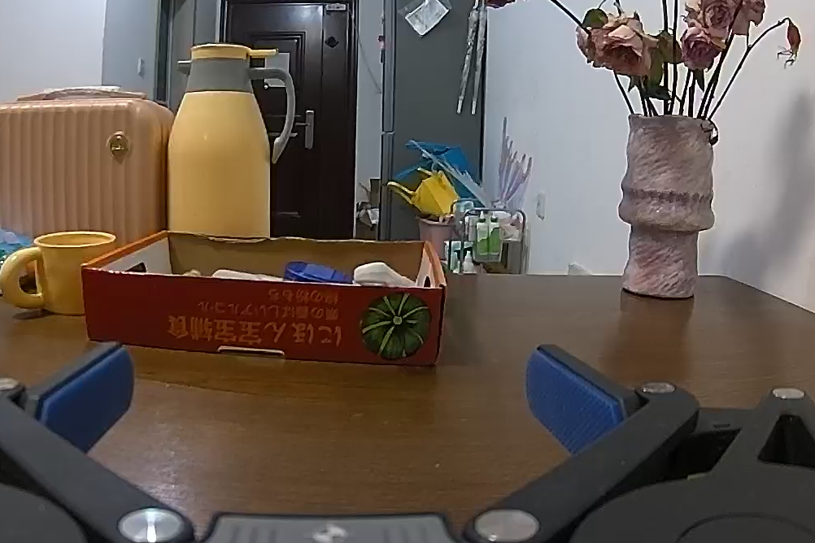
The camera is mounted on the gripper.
Is the yellow thermos jug thinner than 80 mm across? Format: JSON
Answer: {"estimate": false}
Going by the image alone, is the yellow thermos jug on the right or the left of the yellow mug? Format: JSON
Answer: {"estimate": "right"}
